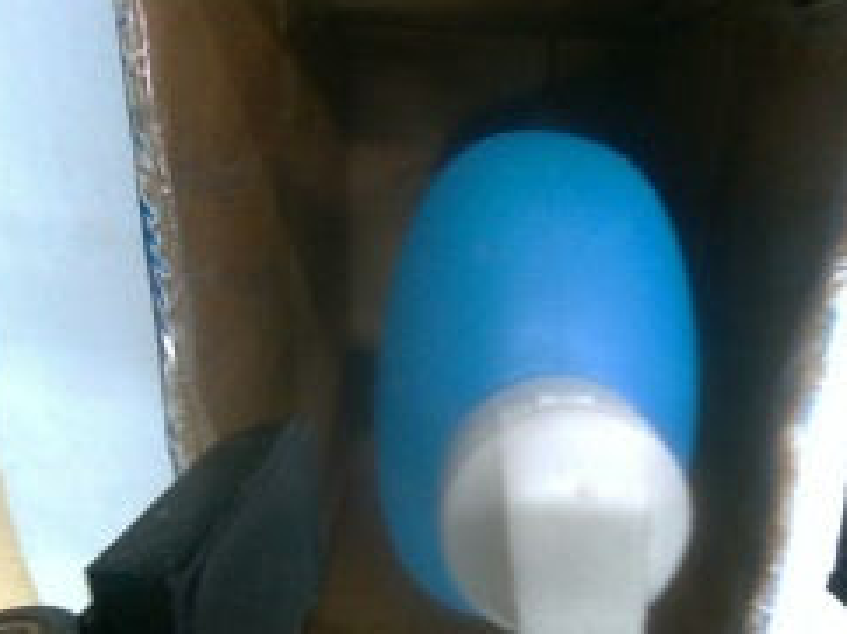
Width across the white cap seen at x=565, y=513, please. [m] Roughly 0.031 m.
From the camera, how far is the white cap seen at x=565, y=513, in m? The depth is 0.090 m.
